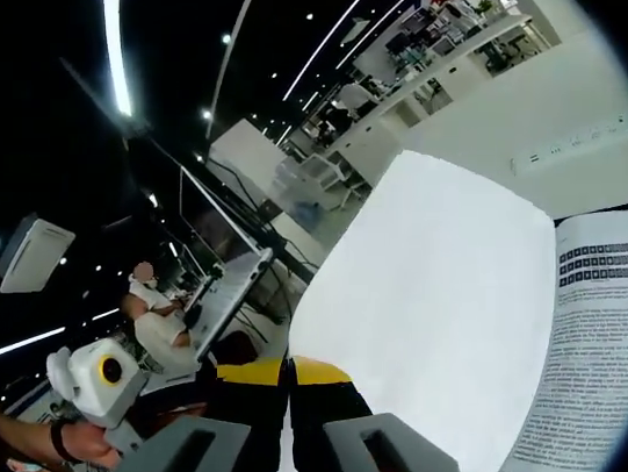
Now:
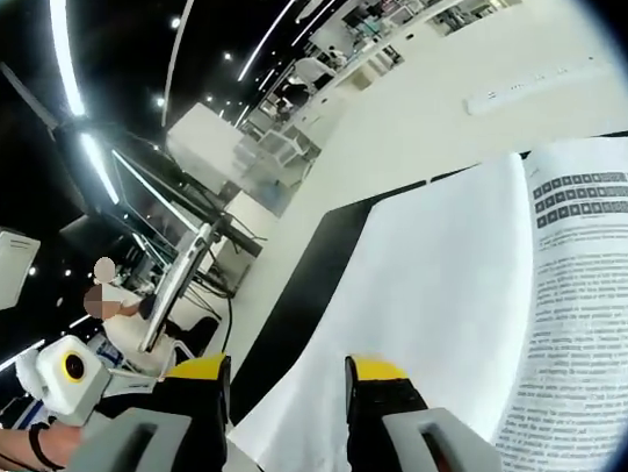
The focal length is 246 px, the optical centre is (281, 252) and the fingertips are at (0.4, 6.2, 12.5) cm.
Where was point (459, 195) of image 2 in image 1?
[492, 248]
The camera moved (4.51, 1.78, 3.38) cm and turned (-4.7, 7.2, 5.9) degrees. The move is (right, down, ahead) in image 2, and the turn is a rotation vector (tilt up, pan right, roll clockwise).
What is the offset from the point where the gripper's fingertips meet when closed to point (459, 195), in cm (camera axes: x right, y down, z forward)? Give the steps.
Same point in image 1: (492, 248)
Lens distortion: too large to triangulate
Depth by eye: about 17.6 cm
Right of the camera: about 16.1 cm
Down from the camera: about -5.2 cm
From the fingertips = (right, down, depth) - fingertips = (16.1, -5.2, 17.6) - (0.4, 6.2, 12.5) = (15.7, -11.4, 5.1) cm
Between the fingers? no
